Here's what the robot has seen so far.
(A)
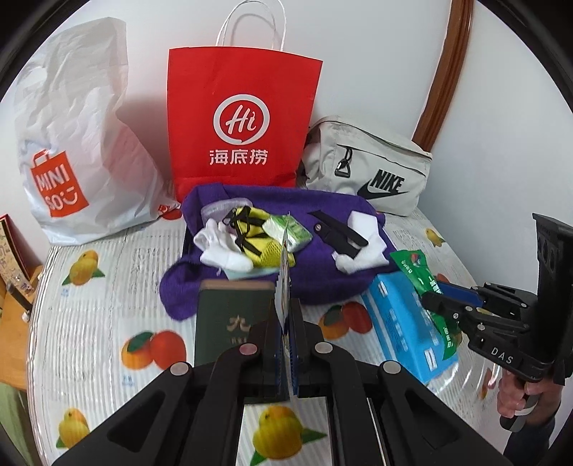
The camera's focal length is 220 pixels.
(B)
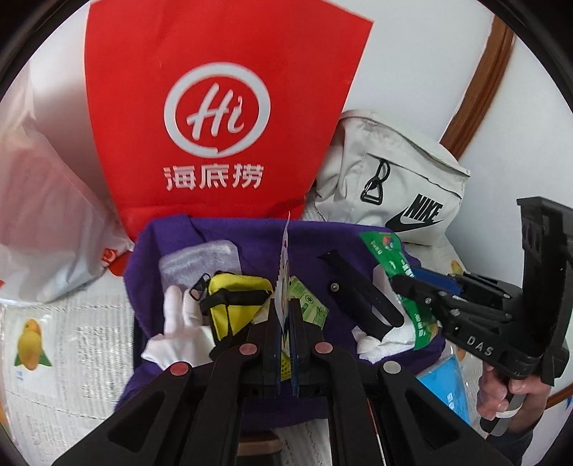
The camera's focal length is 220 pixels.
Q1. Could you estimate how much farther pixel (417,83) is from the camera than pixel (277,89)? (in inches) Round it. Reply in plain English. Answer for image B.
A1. Compared with pixel (277,89), pixel (417,83) is farther from the lens by 6 inches.

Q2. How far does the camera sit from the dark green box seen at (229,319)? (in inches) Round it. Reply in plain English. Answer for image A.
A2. The distance from the camera to the dark green box seen at (229,319) comes out to 7 inches.

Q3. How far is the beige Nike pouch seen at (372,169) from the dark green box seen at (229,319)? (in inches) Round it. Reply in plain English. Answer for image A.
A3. The 3D distance between the beige Nike pouch seen at (372,169) and the dark green box seen at (229,319) comes to 16 inches.

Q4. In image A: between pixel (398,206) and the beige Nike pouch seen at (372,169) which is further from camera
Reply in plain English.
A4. Ranking pixel (398,206) and the beige Nike pouch seen at (372,169) by depth, the farther comes out as pixel (398,206).

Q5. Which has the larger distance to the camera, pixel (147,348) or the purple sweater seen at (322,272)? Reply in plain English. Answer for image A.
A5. Of pixel (147,348) and the purple sweater seen at (322,272), the more remote from the camera is the purple sweater seen at (322,272).

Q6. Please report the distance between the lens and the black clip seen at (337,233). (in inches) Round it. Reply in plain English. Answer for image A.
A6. The black clip seen at (337,233) has a depth from the camera of 14 inches.

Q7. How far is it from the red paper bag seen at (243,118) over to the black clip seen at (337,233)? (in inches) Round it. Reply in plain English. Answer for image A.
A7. The real-world distance between the red paper bag seen at (243,118) and the black clip seen at (337,233) is approximately 9 inches.

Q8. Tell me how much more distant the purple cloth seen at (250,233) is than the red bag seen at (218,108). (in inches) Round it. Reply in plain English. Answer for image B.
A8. Depth-wise, the purple cloth seen at (250,233) exceeds the red bag seen at (218,108) by 4 inches.

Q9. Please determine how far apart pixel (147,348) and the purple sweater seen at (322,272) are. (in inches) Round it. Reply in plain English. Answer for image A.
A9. Measured in 3D, the distance from pixel (147,348) to the purple sweater seen at (322,272) is 10 inches.

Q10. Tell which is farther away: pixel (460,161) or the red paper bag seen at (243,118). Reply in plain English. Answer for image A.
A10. Comparing how far pixel (460,161) and the red paper bag seen at (243,118) are from the camera, the farther is pixel (460,161).

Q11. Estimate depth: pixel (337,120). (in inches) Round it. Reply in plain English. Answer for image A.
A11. The z-distance from the camera to pixel (337,120) is 15 inches.

